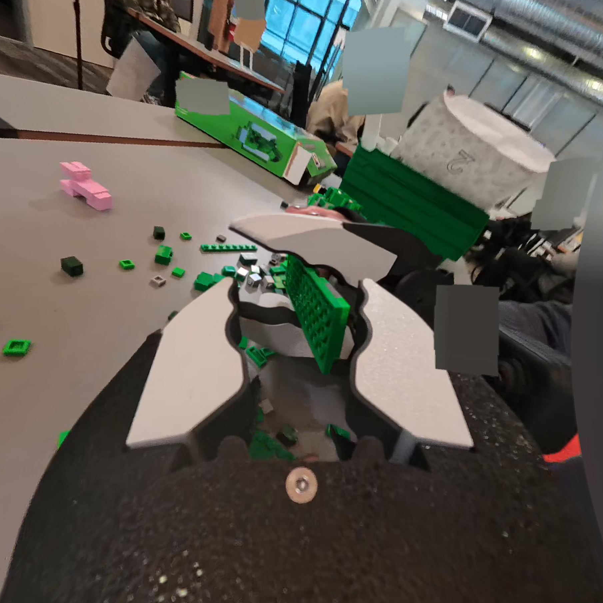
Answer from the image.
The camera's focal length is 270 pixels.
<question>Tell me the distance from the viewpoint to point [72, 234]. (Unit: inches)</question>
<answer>Maybe 8.0 inches.</answer>
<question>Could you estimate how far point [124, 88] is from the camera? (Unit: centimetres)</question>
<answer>I'd estimate 208.4 centimetres.</answer>
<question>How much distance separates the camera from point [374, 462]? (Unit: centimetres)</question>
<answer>Its depth is about 5.5 centimetres.</answer>
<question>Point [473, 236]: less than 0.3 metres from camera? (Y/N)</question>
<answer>N.</answer>
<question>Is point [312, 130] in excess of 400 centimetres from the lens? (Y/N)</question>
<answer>N.</answer>
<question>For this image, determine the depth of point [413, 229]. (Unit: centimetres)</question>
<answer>Approximately 54.5 centimetres.</answer>
